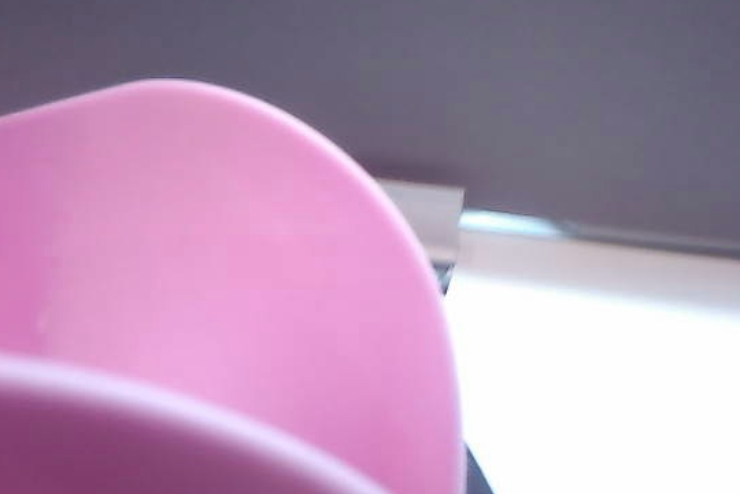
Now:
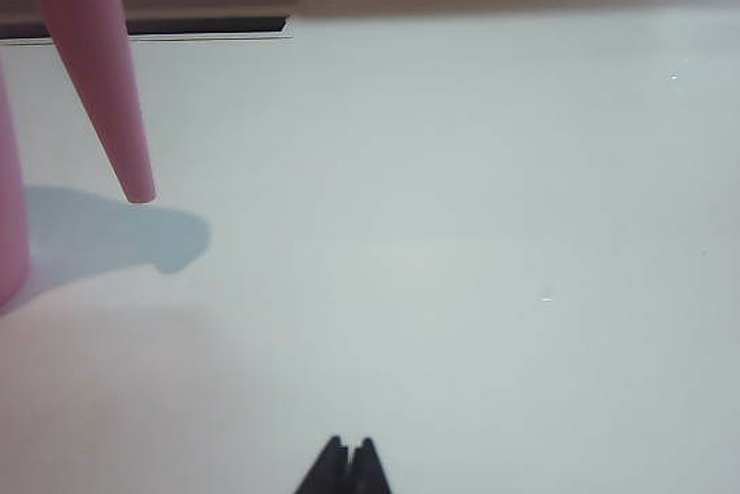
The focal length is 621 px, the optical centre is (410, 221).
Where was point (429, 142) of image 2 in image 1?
out of view
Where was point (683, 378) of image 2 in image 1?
out of view
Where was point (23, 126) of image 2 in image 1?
hidden
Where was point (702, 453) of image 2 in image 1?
out of view
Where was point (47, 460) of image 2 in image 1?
out of view
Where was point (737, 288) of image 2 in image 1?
out of view
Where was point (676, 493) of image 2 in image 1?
out of view
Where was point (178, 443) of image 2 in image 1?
out of view
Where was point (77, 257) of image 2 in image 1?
out of view
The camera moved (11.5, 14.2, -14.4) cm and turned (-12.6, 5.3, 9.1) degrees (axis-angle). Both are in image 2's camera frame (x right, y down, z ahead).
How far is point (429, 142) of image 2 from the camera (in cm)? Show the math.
In image 1: out of view, so can't triangulate
Depth ≈ 43.9 cm
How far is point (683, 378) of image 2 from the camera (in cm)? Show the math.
In image 1: out of view, so can't triangulate
Depth ≈ 26.3 cm
